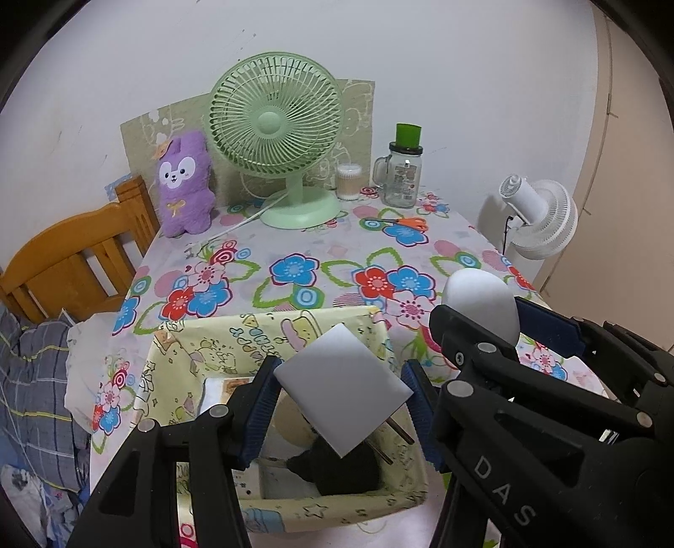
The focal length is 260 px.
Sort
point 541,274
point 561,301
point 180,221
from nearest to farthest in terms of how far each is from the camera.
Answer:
point 180,221, point 561,301, point 541,274

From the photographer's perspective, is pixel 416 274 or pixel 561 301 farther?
pixel 561 301

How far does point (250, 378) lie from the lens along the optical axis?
0.233 metres

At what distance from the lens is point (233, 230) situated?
0.479m

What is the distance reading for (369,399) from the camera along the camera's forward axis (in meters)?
0.092

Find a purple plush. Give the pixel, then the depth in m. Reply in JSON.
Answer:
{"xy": [184, 183], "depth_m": 0.411}

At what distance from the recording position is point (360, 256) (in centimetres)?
41.5

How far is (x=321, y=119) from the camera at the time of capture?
0.311 meters

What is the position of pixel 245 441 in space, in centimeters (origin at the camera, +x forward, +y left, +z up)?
(6.7, 2.9, -4.5)

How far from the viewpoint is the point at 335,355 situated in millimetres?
103

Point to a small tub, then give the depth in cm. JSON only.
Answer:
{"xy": [349, 181], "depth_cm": 53.6}

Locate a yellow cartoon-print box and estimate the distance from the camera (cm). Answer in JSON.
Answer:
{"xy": [269, 332], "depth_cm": 20.7}

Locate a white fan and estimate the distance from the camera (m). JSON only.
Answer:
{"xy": [538, 219], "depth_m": 0.597}

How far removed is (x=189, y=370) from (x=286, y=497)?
14.8cm

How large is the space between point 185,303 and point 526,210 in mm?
871

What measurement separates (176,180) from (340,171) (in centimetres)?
35.1

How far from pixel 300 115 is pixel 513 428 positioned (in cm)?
39.1

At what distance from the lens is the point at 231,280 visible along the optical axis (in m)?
0.370

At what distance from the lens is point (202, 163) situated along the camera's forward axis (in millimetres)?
420

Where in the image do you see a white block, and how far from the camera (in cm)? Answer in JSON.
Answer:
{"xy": [342, 389], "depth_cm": 9.5}

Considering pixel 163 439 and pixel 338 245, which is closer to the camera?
pixel 163 439

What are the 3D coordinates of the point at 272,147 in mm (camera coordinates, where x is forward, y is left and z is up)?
(329, 99, 218)

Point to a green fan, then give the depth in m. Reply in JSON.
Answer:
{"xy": [276, 139], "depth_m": 0.319}
